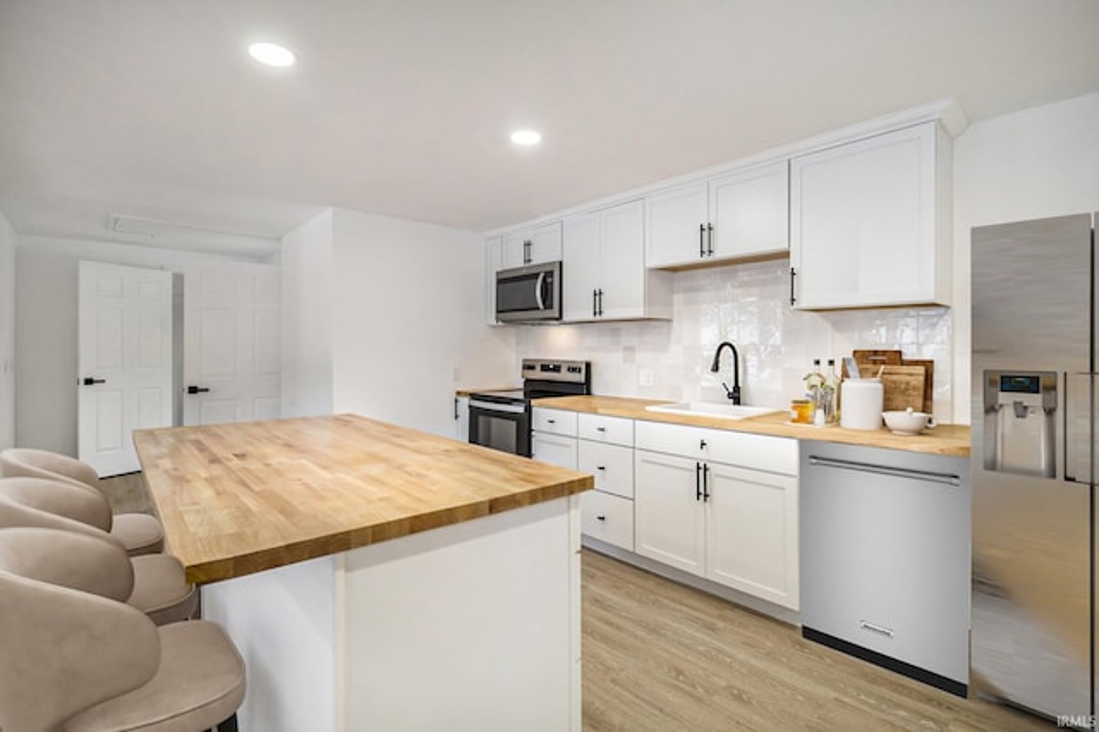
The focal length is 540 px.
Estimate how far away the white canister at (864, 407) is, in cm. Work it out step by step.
Endpoints: (861, 378), (861, 430)
True size ≈ 22.9 cm
Size in the image = 430 - 378 = 52 px
Distance = focal length · true size / size in the image = 540 · 22.9 / 52 = 237.8 cm
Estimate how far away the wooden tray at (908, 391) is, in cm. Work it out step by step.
Endpoints: (880, 381), (928, 381)
True size ≈ 22.5 cm
Size in the image = 928 - 880 = 48 px
Distance = focal length · true size / size in the image = 540 · 22.5 / 48 = 253.1 cm
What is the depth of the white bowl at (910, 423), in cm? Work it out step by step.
Endpoints: (884, 425), (931, 417)
True size ≈ 19.8 cm
Size in the image = √((931 - 884)² + (425 - 417)²) = 48 px
Distance = focal length · true size / size in the image = 540 · 19.8 / 48 = 222.8 cm
